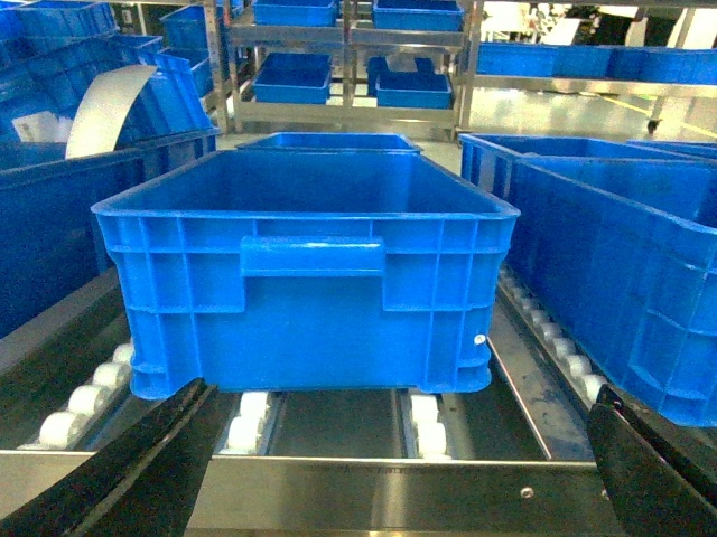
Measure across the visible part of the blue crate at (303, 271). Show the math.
True size ≈ 28.8 cm
Edges: (120, 275), (498, 268)
Size in the image = √((498 - 120)² + (275 - 268)²) = 378 px
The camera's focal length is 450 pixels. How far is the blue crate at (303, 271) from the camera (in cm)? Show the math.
Depth = focal length × true size / size in the image = 450 × 28.8 / 378 = 34.3 cm
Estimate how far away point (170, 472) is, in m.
0.08
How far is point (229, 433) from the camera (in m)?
0.35
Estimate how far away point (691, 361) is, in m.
0.35
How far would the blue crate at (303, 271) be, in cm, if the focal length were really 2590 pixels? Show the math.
Depth = focal length × true size / size in the image = 2590 × 28.8 / 378 = 197.3 cm
